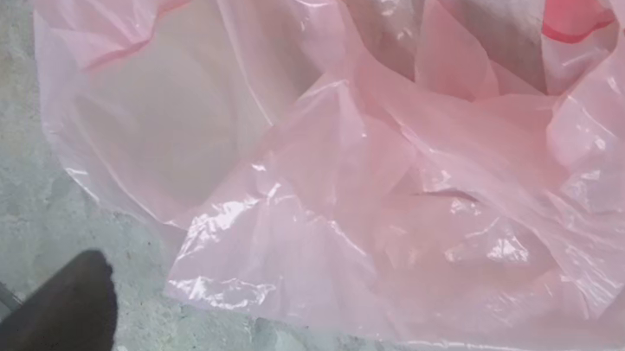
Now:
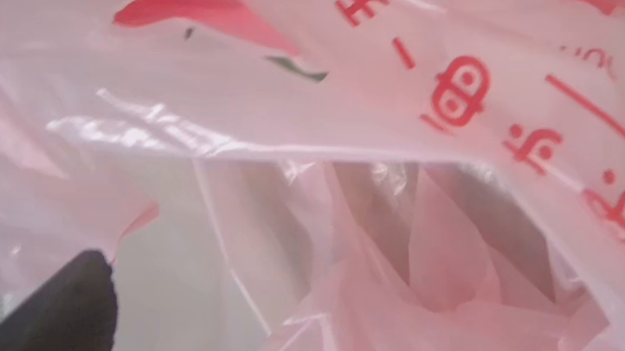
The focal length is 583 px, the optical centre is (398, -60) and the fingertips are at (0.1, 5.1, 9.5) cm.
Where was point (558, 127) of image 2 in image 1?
out of view
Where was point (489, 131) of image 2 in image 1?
out of view
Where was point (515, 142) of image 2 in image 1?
out of view
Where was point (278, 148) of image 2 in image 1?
out of view
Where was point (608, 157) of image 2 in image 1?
out of view
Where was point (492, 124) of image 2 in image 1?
out of view
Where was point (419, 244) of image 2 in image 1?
[423, 58]
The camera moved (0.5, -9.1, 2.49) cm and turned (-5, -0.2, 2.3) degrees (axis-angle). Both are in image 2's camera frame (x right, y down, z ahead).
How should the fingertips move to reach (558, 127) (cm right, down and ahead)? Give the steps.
In image 1: out of view, so can't triangulate
Depth by eye: about 13.1 cm
Right of the camera: about 3.6 cm
Down from the camera: about 3.9 cm
Offset = (right, down, depth) - fingertips = (3.6, 3.9, 13.1) - (0.1, 5.1, 9.5) = (3.5, -1.2, 3.6) cm
Between the fingers? no
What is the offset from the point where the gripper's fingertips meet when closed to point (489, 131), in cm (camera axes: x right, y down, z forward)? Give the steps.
In image 1: out of view, so can't triangulate
Depth by eye: about 13.0 cm
Right of the camera: about 2.0 cm
Down from the camera: about 4.0 cm
Offset = (right, down, depth) - fingertips = (2.0, 4.0, 13.0) - (0.1, 5.1, 9.5) = (1.9, -1.1, 3.5) cm
Between the fingers? no
